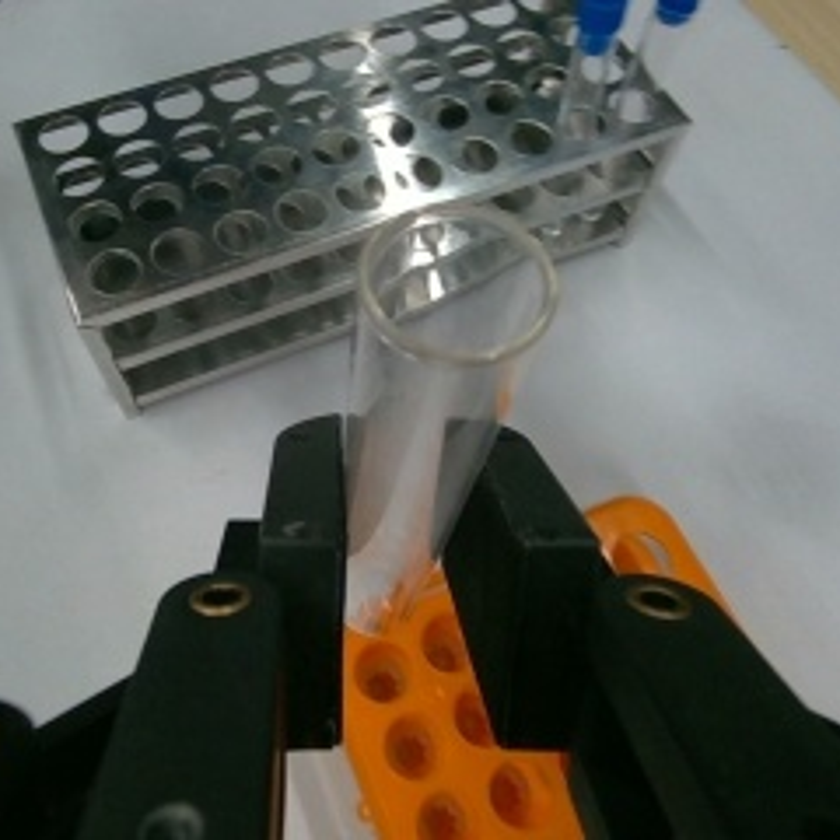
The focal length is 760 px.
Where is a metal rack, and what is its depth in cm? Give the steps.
Position in the image: (218, 180)
Edges: (66, 270), (560, 105)
Span in pixels = √((560 − 66)² + (270 − 105)²) = 521 px
Physical span ≈ 19.8 cm
Depth = focal length × physical span / span in pixels = 760 × 19.8 / 521 = 28.9 cm
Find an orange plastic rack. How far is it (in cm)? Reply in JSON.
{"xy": [449, 789], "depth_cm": 21.2}
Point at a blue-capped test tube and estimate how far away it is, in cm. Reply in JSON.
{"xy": [635, 99], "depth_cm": 29.6}
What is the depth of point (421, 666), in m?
0.227
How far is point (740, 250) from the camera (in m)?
0.355
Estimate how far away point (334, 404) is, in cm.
32.2
